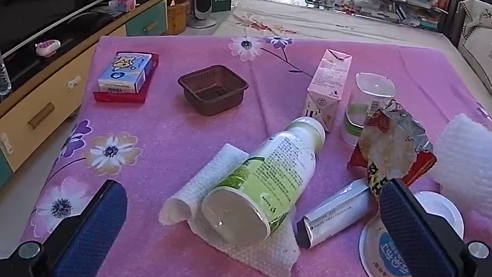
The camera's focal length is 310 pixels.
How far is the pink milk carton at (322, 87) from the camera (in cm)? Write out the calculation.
Actual span ≈ 4.0 cm
Edge pixels: (309, 83), (342, 94)
Apparent span = √((342 − 309)² + (94 − 83)²) = 35 px
Depth = focal length × actual span / apparent span = 310 × 4.0 / 35 = 35.4 cm
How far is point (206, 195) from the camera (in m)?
0.206
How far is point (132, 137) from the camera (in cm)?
33.0
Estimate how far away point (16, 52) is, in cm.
118.6
